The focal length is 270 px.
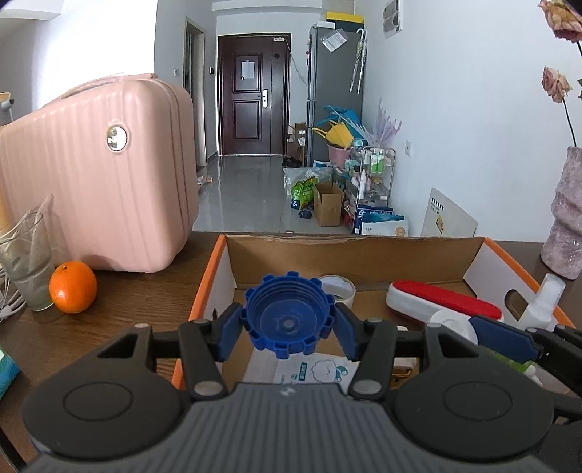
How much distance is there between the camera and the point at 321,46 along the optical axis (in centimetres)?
223.3

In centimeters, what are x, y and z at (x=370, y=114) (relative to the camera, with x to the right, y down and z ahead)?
(77.6, -121.5, 229.5)

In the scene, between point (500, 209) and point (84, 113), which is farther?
point (500, 209)

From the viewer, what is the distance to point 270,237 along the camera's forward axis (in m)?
0.280

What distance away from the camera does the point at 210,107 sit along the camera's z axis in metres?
3.779

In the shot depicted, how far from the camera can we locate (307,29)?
11.150 ft

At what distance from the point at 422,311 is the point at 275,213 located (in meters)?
2.260

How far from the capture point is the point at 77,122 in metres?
0.202

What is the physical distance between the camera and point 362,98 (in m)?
2.509

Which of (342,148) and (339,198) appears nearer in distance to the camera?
(339,198)

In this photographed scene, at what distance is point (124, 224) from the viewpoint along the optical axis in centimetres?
27.1

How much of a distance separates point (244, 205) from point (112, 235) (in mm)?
2386

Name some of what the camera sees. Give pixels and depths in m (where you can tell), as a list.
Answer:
- upright pink suitcase (109,181): 0.243 m
- mottled vase (567,218)
- blue cap (289,314): 0.155 m
- open orange-rimmed cardboard box (400,255): 0.297 m
- orange (73,287): 0.229 m
- glass (28,269)

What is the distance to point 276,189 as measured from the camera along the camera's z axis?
303.6 centimetres

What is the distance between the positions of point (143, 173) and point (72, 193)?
0.108m

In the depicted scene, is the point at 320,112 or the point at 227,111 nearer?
the point at 320,112

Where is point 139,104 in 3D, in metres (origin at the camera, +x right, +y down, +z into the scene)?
(-0.146, -0.134, 0.210)

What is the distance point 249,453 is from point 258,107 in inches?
185.10
